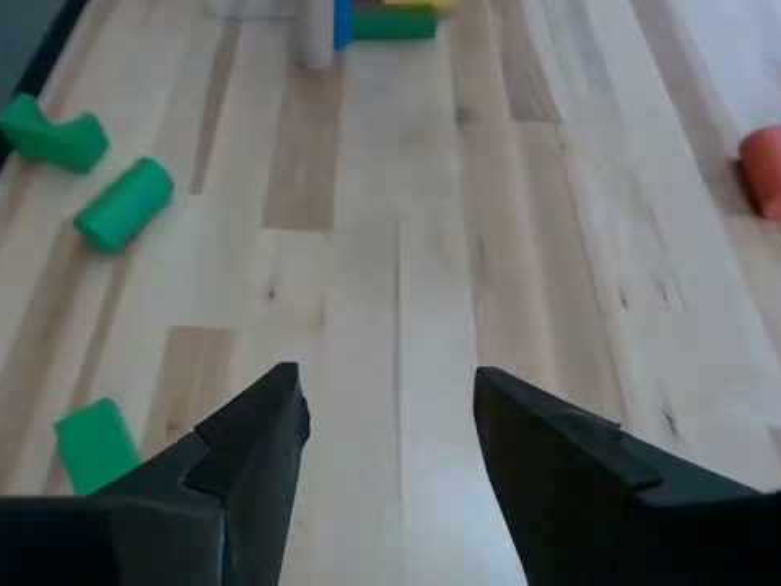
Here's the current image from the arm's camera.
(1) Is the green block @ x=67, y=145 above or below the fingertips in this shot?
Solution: The green block @ x=67, y=145 appears above the fingertips in the shot.
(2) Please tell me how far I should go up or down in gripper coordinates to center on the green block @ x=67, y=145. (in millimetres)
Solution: It's 27 mm up in the gripper's frame.
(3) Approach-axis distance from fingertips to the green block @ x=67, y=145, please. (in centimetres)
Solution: The green block @ x=67, y=145 is 26.2 cm ahead.
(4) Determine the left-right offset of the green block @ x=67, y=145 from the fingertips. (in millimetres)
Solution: Around 190 mm to the left.
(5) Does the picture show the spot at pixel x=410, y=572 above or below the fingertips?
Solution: The spot at pixel x=410, y=572 appears below the fingertips in the picture.
